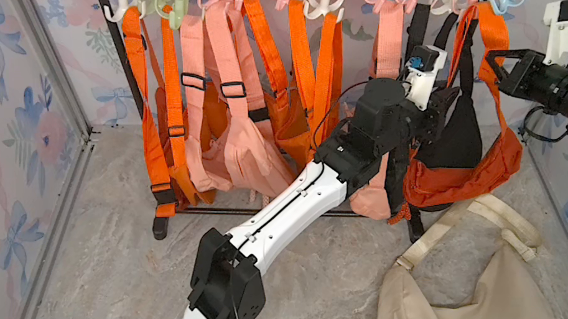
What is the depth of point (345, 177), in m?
0.651
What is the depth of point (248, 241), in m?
0.597
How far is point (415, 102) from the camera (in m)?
0.718
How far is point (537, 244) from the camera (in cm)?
99.7
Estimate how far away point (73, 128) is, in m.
1.232
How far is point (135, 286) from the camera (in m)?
0.955
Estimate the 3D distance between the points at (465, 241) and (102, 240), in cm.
80.2
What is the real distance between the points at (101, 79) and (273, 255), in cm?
77.5
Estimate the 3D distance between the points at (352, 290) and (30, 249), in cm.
71.2
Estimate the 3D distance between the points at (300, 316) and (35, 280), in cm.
58.1
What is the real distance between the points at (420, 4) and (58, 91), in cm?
85.1
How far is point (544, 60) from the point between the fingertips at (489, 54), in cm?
10.5
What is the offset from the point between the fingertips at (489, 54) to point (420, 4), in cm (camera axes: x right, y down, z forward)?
-11.4, -7.9, -0.6
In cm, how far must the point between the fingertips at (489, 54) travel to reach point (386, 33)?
17.0
